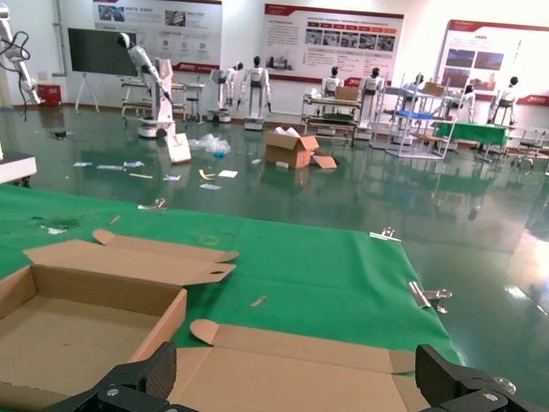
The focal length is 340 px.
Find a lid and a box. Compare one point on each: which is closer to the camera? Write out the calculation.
Lid: pixel (105, 238), depth ~ 69.4 cm
Box: pixel (288, 149), depth ~ 438.1 cm
Comparison: 69.4 < 438.1
Closer to the camera: lid
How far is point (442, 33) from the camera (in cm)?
598.4
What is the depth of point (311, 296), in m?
0.578
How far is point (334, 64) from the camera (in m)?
6.407
